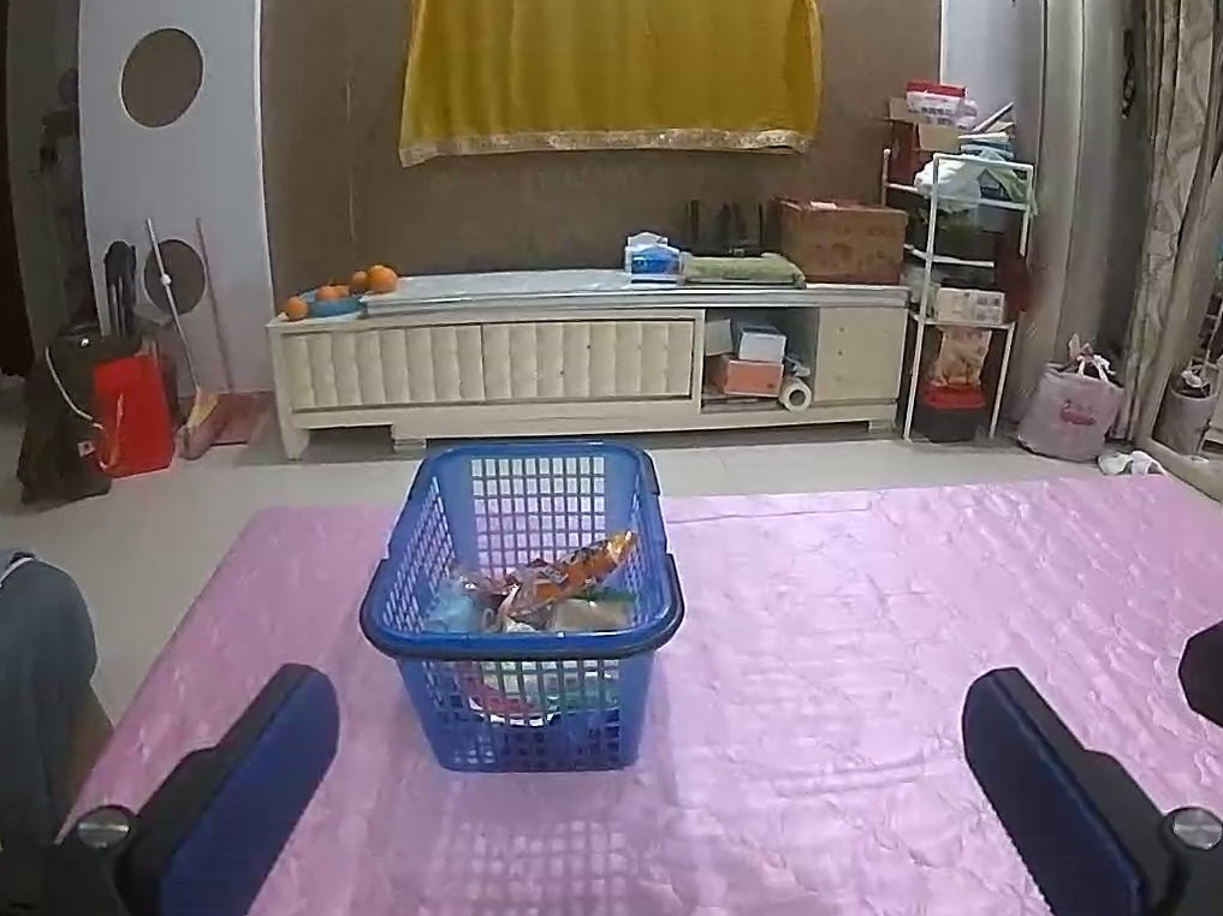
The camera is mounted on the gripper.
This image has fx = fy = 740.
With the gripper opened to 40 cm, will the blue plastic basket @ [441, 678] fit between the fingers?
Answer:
yes
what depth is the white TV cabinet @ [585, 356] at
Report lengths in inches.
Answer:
about 70 in
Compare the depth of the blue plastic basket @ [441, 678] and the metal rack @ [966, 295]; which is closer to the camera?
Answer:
the blue plastic basket
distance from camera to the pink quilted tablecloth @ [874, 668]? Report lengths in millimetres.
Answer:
about 508 mm
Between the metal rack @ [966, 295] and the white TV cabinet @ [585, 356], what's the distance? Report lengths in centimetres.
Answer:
about 101 cm
